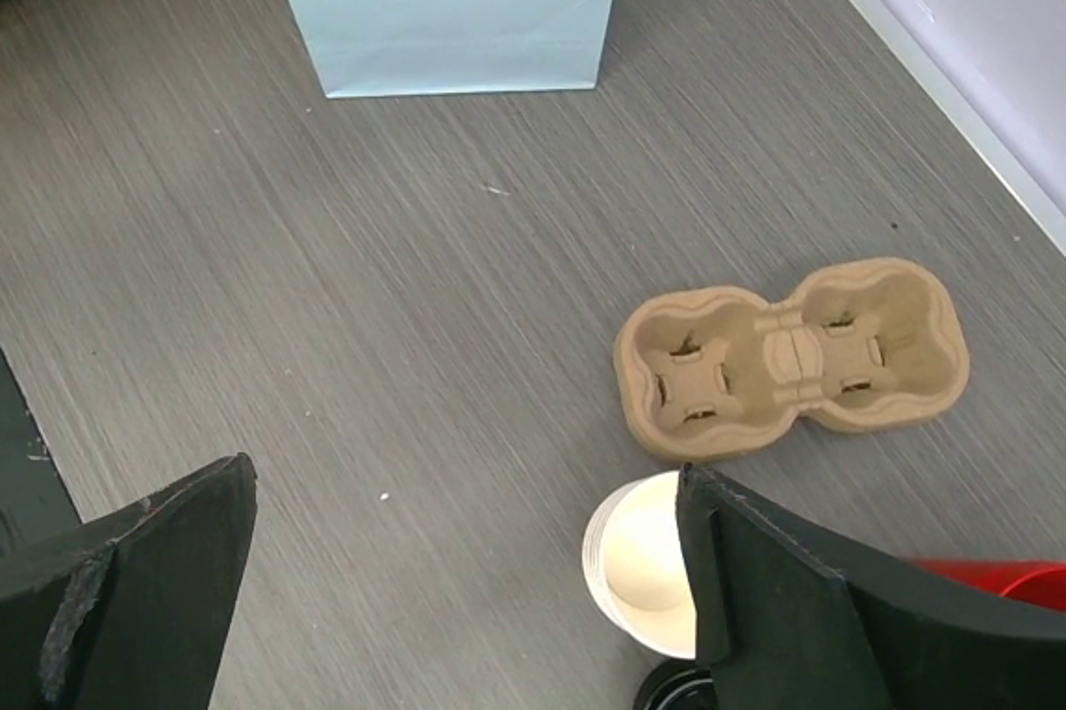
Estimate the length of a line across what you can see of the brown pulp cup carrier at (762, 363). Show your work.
True size ≈ 21.7 cm
Opposite edges: (621, 388), (961, 329)
Apparent size = √((961 − 621)² + (388 − 329)²) = 345 px
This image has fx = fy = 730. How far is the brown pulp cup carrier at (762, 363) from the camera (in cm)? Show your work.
Distance = focal length × true size ÷ apparent size = 730 × 21.7 ÷ 345 = 45.9 cm
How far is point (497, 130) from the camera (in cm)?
55.7
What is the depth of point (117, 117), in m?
0.568
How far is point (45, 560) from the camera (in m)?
0.089
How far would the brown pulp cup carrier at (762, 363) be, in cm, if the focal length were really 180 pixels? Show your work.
Distance = focal length × true size ÷ apparent size = 180 × 21.7 ÷ 345 = 11.3 cm
